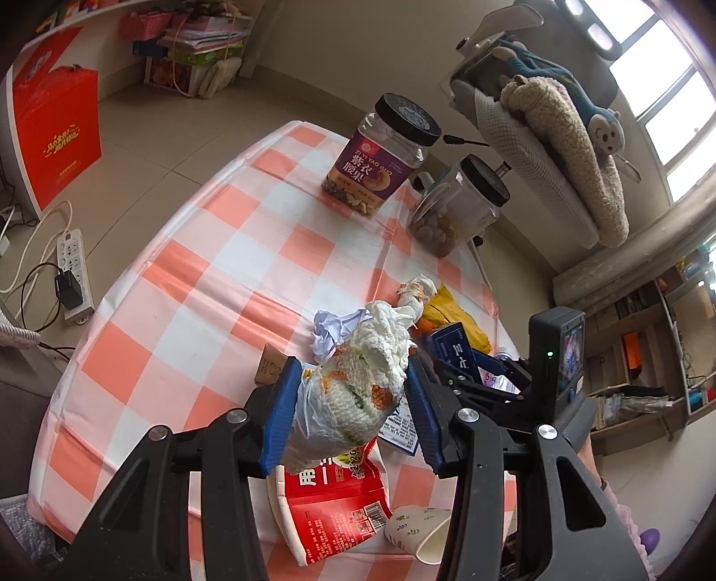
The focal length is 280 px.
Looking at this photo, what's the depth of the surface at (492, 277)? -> 105.2 centimeters
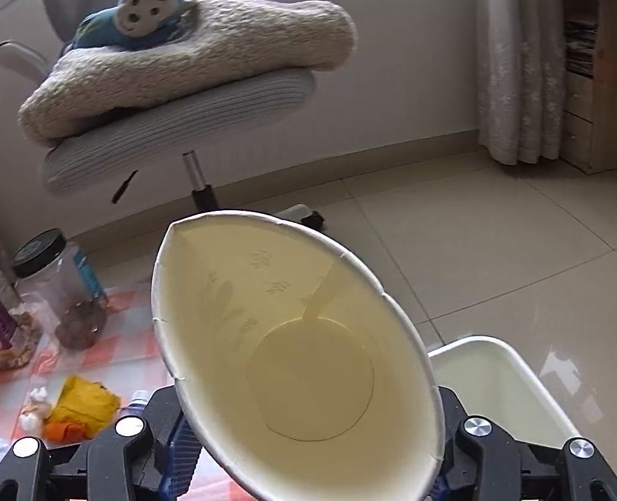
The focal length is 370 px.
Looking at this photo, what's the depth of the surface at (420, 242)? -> 94.9 centimeters
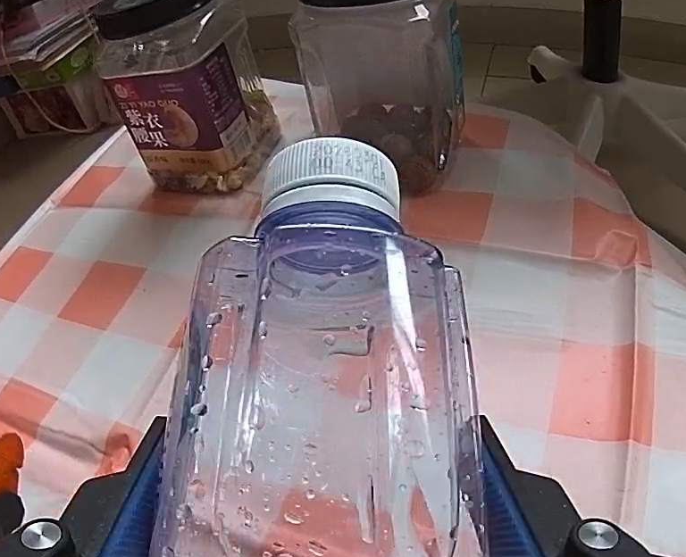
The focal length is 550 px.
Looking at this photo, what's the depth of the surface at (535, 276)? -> 30.6 centimeters
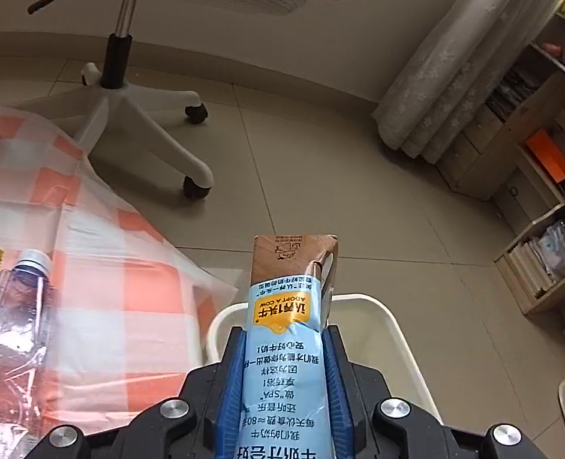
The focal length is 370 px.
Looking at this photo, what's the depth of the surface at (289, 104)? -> 131.4 centimeters
